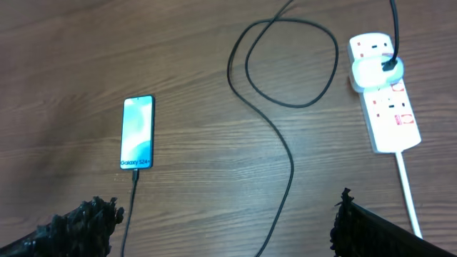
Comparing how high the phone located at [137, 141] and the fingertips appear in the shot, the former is higher.
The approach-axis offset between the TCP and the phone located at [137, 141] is 36 cm.
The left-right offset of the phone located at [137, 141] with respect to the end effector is 19 cm to the left.
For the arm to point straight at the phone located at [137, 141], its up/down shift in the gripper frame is 16 cm down.
